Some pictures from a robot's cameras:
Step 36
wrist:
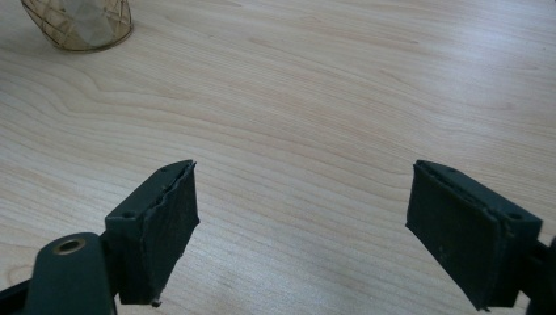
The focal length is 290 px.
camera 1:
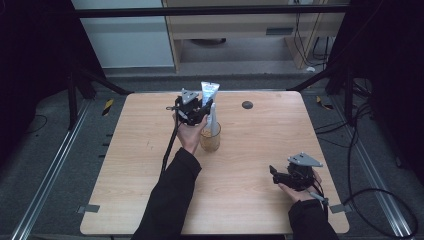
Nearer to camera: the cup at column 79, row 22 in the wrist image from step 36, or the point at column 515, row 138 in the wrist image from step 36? The point at column 515, row 138 in the wrist image from step 36.
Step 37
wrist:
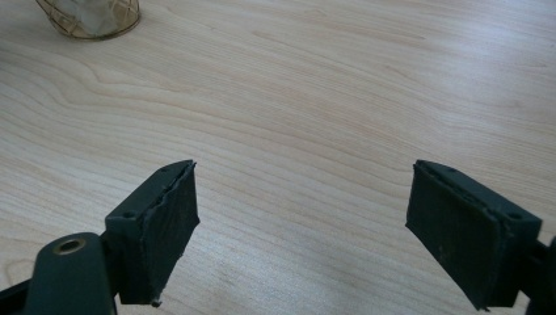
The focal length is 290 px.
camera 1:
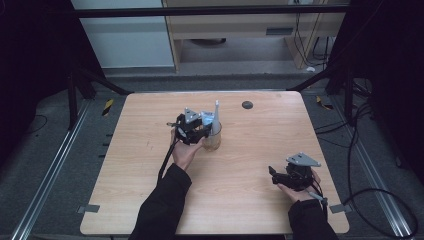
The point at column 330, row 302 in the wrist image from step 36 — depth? 12.7 cm.
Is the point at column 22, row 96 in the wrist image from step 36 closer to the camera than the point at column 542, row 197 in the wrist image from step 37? No.
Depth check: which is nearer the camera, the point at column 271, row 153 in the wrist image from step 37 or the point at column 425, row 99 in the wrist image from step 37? The point at column 271, row 153 in the wrist image from step 37.
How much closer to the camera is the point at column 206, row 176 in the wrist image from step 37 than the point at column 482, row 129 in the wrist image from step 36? 3.4 cm.
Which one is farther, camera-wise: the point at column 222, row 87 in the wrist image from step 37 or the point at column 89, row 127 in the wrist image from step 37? The point at column 222, row 87 in the wrist image from step 37.
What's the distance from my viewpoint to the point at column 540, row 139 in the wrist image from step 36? 18.9 cm.
